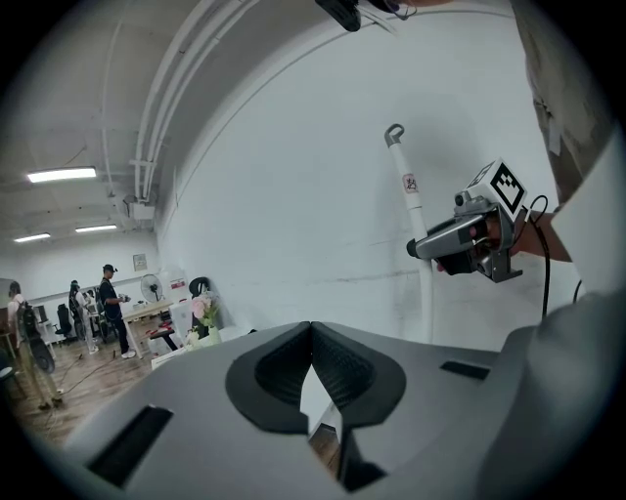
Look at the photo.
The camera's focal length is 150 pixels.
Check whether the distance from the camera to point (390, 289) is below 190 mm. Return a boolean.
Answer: false
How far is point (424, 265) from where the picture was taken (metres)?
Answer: 0.17 m.
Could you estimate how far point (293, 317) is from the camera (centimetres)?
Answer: Somewhere near 61 cm.
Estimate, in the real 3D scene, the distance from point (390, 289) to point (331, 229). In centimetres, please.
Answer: About 26 cm.
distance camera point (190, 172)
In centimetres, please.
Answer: It's about 116 cm away.
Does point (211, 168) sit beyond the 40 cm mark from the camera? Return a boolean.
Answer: true
